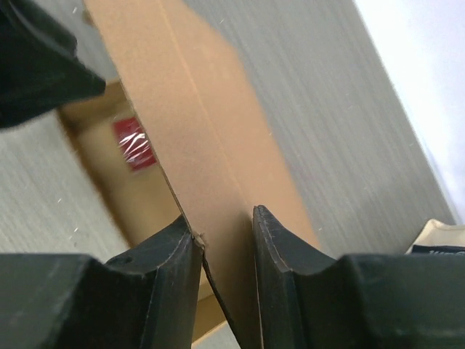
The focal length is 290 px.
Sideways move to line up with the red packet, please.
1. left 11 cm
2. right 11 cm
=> 1.
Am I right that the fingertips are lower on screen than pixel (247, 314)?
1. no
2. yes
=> 1.
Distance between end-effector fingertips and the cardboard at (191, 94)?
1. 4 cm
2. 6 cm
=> 2.
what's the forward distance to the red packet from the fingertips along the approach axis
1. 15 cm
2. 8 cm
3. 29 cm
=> 1.
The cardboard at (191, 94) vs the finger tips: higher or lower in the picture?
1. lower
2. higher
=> 2.
